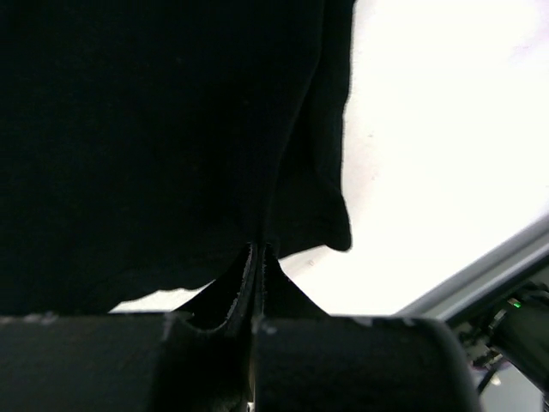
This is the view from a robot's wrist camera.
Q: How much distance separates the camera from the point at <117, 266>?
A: The range from the camera to the point at <117, 266> is 6.7 inches.
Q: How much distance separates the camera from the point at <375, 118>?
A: The range from the camera to the point at <375, 118> is 7.0 inches.
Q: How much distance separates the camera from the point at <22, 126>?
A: The range from the camera to the point at <22, 126> is 5.2 inches.
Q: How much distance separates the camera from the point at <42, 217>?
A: The range from the camera to the point at <42, 217> is 5.9 inches.
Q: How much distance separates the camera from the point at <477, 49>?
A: The range from the camera to the point at <477, 49> is 6.9 inches.
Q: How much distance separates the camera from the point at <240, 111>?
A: The range from the camera to the point at <240, 111> is 6.0 inches.
